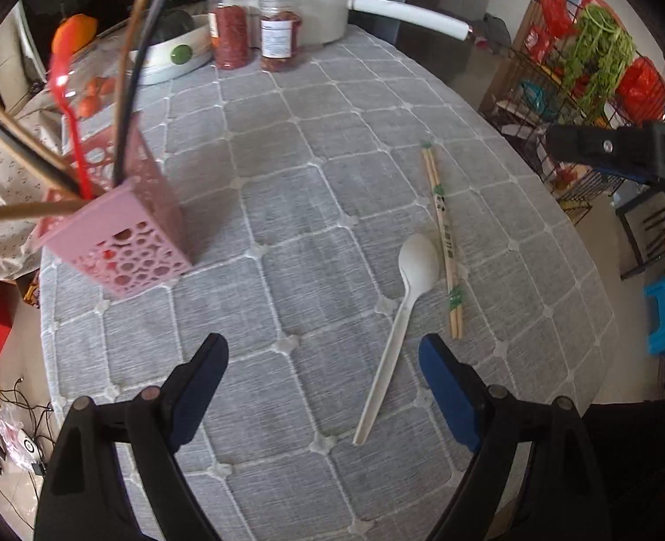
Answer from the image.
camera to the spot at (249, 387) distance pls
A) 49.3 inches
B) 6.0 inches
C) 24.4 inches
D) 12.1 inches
B) 6.0 inches
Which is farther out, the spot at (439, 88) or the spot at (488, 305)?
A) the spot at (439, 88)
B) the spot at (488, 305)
A) the spot at (439, 88)
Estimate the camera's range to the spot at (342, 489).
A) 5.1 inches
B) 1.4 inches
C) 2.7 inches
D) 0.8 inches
A) 5.1 inches
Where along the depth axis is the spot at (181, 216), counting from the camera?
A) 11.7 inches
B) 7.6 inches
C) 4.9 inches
B) 7.6 inches
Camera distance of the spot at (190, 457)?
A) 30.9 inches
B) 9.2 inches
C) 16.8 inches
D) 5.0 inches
D) 5.0 inches
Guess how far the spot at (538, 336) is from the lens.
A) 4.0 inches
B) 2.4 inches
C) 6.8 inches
C) 6.8 inches
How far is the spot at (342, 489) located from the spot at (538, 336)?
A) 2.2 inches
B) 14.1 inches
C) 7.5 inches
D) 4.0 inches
C) 7.5 inches
